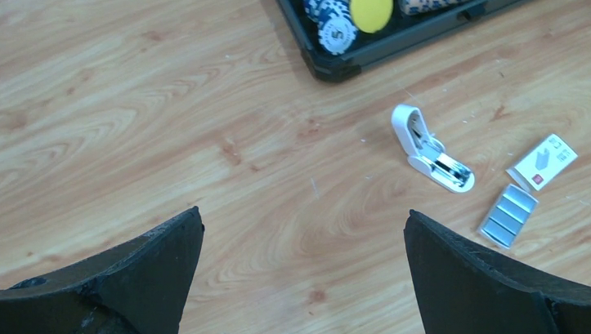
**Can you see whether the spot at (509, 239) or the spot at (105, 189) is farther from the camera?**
The spot at (105, 189)

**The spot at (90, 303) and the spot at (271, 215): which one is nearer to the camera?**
The spot at (90, 303)

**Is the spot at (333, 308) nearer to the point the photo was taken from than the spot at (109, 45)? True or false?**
True

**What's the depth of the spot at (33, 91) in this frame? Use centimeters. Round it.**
About 42cm

